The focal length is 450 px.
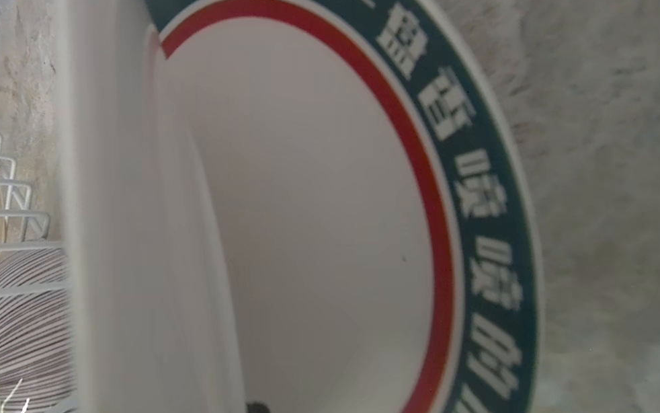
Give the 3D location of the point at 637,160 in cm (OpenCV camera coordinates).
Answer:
(5.6, -0.9, 10.3)

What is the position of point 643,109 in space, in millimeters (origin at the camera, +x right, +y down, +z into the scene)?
(56, -18, 102)

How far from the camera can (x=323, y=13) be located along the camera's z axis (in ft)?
0.328

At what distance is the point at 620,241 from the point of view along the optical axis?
107mm

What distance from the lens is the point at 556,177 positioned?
0.363 ft

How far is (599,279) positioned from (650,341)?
0.013 meters

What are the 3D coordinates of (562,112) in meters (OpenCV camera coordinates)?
(0.046, -0.019, 0.108)

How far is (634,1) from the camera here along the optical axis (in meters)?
0.099

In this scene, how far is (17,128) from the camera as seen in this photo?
0.910 feet

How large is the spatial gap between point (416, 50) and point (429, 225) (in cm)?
3.2

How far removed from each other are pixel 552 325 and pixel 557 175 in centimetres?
3.1

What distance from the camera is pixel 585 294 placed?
112 mm

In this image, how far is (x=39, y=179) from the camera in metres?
0.267

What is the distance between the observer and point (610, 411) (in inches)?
4.48

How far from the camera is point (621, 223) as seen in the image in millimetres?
107

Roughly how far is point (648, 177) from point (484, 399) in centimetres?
5.0
